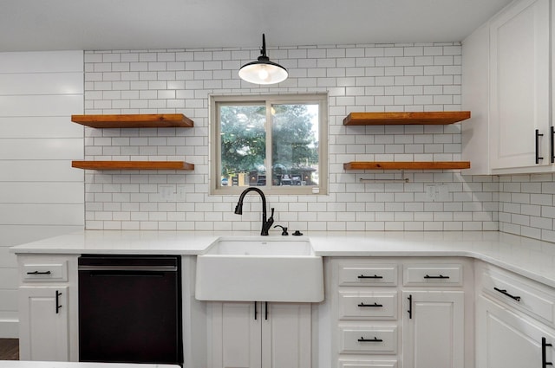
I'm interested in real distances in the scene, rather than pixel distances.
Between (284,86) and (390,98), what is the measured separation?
0.87 metres

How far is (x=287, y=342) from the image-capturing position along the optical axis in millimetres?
1835

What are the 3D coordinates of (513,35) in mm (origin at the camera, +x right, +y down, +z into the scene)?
(1437, -907, 1844)

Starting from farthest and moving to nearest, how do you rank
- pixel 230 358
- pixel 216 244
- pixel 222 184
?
pixel 222 184 → pixel 216 244 → pixel 230 358

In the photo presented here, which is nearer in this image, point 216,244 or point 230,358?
point 230,358

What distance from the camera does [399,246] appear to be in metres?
1.91

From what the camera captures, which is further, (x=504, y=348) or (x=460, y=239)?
(x=460, y=239)

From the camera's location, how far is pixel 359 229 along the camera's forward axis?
97.5 inches

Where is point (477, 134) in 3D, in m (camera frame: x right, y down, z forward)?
(1.46, -0.36, 2.21)

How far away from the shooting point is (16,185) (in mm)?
2566

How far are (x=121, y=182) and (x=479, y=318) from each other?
2709 millimetres

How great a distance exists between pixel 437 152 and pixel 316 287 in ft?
4.99

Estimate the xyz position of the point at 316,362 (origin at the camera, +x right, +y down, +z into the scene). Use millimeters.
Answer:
(241, 1093, 1854)

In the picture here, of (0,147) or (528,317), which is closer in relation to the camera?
(528,317)

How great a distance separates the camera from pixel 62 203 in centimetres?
256

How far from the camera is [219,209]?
8.27ft

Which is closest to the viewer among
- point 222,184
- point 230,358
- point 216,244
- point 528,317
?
point 528,317

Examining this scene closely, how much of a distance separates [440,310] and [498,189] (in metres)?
1.25

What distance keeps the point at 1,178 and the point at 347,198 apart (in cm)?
293

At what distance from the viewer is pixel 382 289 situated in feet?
5.92

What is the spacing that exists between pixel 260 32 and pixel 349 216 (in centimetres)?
158

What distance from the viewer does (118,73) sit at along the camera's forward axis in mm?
2543

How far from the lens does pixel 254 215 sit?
252 centimetres
